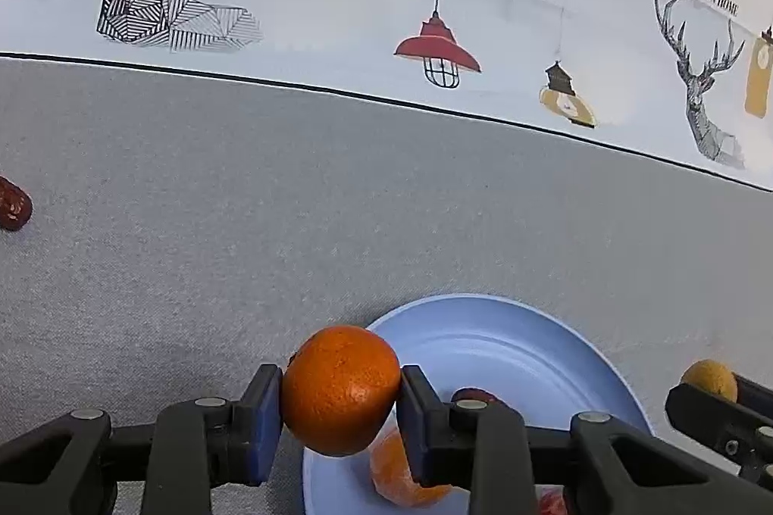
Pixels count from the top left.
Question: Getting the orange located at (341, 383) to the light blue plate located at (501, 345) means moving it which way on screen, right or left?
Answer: Right

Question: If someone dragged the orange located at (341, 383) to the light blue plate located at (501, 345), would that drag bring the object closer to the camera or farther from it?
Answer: Farther

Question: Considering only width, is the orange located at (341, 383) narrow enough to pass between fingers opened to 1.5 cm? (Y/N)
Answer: N

